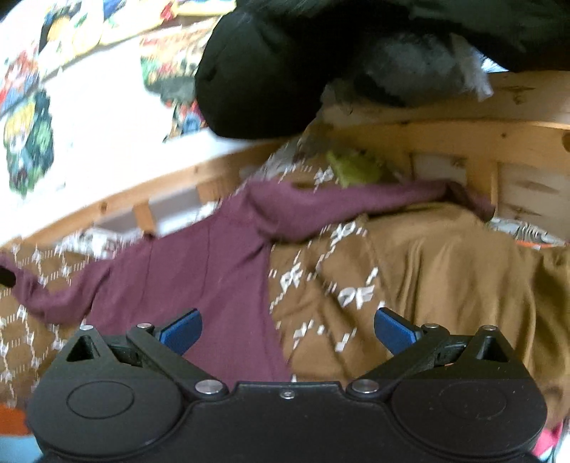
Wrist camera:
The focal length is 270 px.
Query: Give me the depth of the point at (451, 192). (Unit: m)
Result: The depth is 0.305m.
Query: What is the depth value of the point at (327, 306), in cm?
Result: Looks like 24.9cm.
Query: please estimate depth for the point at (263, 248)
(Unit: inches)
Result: It's about 15.9in away.
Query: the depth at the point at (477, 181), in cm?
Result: About 28.8cm.
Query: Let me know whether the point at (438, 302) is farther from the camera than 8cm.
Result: yes
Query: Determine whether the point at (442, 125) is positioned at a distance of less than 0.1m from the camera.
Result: no
